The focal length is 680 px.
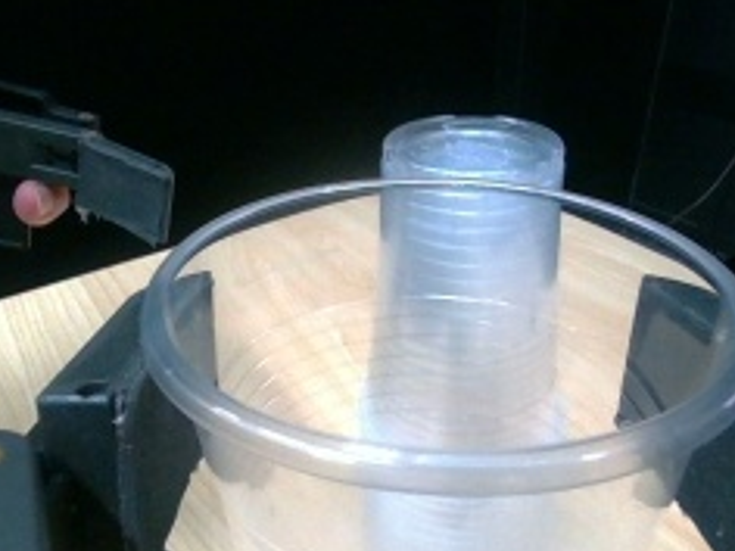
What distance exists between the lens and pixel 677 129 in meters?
1.371

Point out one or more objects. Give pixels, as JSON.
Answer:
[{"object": "single clear cup", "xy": [453, 446]}]

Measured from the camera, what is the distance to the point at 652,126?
55.00 inches

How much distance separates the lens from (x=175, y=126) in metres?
1.069

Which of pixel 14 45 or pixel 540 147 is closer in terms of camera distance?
pixel 540 147

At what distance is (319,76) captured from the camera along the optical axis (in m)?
1.207

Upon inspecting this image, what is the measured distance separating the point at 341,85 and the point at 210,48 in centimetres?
26.7

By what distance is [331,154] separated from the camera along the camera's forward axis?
1.284m

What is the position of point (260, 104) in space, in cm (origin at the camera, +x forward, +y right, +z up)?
(115.2, -18.3, 29.0)

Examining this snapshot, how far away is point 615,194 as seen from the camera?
149.7 cm

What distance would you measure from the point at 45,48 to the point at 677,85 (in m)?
1.129

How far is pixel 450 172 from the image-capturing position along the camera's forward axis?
0.552 feet

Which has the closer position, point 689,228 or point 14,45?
point 14,45

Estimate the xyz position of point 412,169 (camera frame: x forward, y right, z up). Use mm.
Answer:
(177, 12, 28)

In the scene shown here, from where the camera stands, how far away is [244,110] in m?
1.135

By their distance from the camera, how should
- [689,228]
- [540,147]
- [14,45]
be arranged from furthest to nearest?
1. [689,228]
2. [14,45]
3. [540,147]

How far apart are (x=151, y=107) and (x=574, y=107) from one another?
2.950 ft

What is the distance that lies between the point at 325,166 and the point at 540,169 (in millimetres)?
1132
